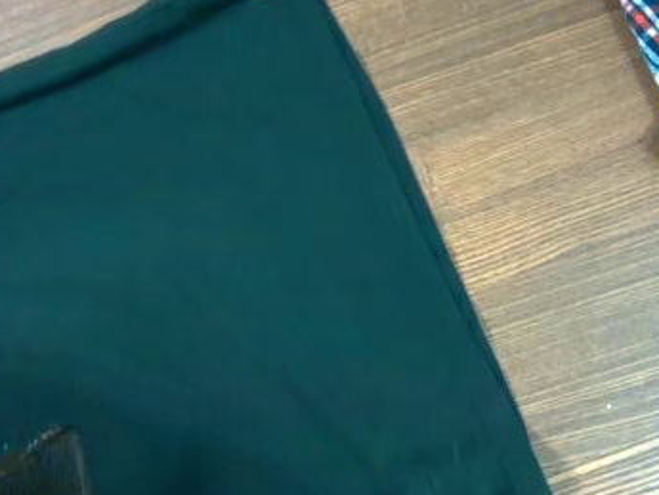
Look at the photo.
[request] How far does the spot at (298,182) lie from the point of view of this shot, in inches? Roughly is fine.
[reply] 16 inches.
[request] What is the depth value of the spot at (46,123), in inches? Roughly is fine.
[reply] 18 inches.
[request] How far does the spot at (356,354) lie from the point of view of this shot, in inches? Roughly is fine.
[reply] 15 inches.
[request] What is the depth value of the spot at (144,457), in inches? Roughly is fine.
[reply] 16 inches.
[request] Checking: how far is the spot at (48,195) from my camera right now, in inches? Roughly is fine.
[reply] 18 inches.
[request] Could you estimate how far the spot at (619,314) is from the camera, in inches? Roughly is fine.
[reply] 14 inches.
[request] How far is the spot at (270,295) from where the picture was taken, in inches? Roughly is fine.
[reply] 16 inches.
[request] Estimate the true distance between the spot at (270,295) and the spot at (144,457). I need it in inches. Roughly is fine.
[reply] 5 inches.
